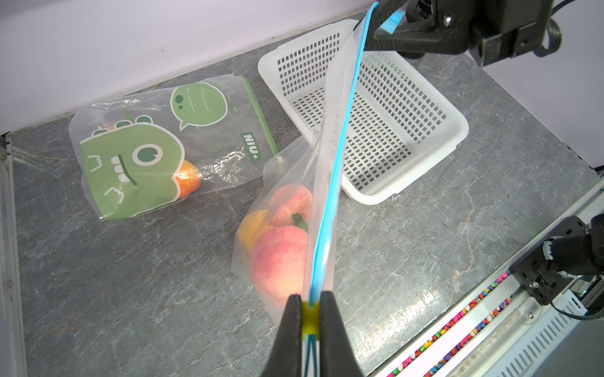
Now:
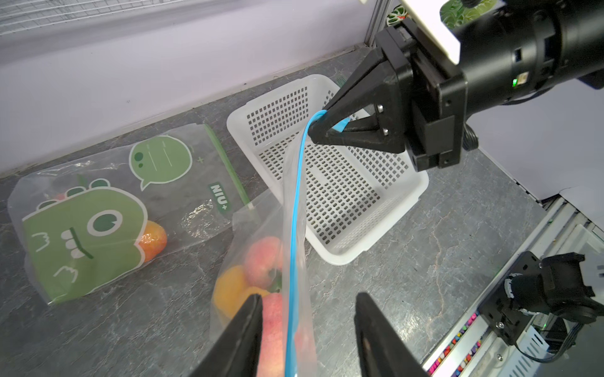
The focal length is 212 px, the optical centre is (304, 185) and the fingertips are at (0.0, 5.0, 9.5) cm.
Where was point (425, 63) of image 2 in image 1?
out of view
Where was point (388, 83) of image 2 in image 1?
out of view
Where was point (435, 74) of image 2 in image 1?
out of view
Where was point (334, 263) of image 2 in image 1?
[364, 202]
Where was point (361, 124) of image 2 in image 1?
[415, 26]
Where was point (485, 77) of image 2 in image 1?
out of view
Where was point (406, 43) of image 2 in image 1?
out of view
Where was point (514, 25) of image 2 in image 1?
out of view
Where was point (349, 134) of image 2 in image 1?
[400, 35]
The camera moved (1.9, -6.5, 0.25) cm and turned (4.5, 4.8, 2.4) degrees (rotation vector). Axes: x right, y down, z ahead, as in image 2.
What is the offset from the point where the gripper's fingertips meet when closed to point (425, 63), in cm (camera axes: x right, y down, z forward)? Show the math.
In image 1: out of view, so can't triangulate
Depth ~ 12.7 cm
Right of the camera ~ 7.2 cm
Down from the camera ~ -6.9 cm
Offset = (right, down, depth) - fingertips = (7.2, -6.9, 12.7) - (0.0, 5.0, 9.5) = (7.2, -11.9, 3.2) cm
If I closed now, would that point be between the fingertips? no
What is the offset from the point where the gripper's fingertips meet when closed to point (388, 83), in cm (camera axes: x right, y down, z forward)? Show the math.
In image 1: out of view, so can't triangulate
Depth ~ 12.8 cm
Right of the camera ~ 5.0 cm
Down from the camera ~ -5.8 cm
Offset = (right, down, depth) - fingertips = (5.0, -5.8, 12.8) - (0.0, 5.0, 9.5) = (5.0, -10.8, 3.3) cm
If I closed now, would that point be between the fingertips? no
